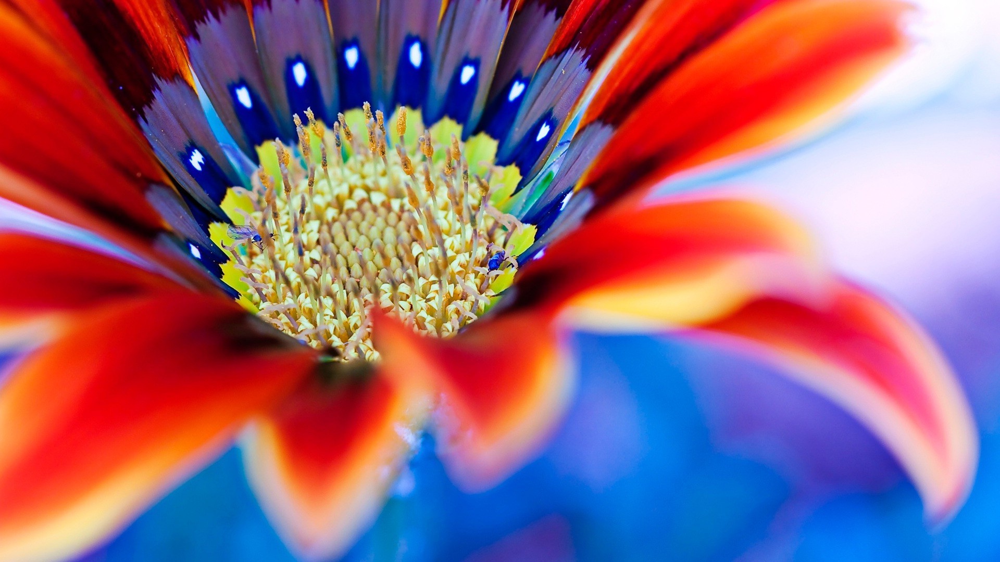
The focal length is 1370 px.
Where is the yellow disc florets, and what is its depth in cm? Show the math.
Location: (373, 233)
Edge pixels: (223, 242), (532, 227)
Size in pixels = √((532 − 223)² + (242 − 227)²) = 309 px
Real size ≈ 2.2 cm
Depth = focal length × real size ÷ size in pixels = 1370 × 2.2 ÷ 309 = 9.8 cm
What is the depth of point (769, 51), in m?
0.076
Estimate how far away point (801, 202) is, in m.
0.073
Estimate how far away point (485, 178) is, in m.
0.103
